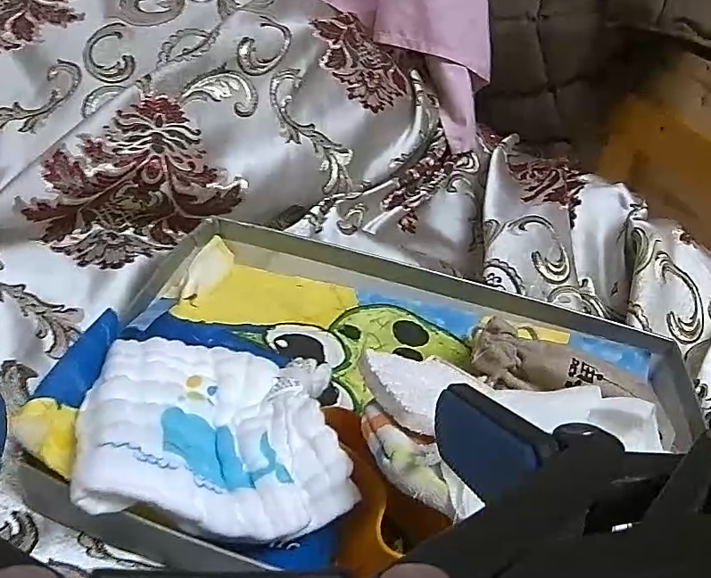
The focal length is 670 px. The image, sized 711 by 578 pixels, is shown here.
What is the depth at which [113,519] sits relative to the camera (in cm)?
25.5

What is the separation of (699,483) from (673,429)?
0.37 metres

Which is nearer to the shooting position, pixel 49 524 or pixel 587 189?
pixel 49 524

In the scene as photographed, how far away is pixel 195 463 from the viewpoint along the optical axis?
27.1 centimetres

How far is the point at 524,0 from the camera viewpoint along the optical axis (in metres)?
0.72

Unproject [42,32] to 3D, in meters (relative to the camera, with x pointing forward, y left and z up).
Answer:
(0.498, 0.264, 0.221)

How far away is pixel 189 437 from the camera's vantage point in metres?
0.28

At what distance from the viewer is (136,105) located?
1.568ft

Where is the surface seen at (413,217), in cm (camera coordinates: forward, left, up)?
(65.5, -5.8, 6.9)

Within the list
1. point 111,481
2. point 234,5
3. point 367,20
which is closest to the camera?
point 111,481

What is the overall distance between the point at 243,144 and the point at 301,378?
0.833 ft

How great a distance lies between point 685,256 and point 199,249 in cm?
40.1

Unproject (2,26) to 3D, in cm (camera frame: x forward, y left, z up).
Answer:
(48.5, 29.9, 22.7)

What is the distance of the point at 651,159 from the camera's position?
0.67 metres

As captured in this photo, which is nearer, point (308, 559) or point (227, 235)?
point (308, 559)

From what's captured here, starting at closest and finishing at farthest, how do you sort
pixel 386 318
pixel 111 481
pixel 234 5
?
pixel 111 481, pixel 386 318, pixel 234 5

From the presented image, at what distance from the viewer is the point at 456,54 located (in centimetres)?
70.3

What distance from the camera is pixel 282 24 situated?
577 mm

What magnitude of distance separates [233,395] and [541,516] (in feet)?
0.82

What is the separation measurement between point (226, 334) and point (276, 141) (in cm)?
20.0

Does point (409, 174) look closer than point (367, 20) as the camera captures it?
Yes

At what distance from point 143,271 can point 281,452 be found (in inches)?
8.25

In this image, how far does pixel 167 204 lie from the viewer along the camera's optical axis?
0.48m
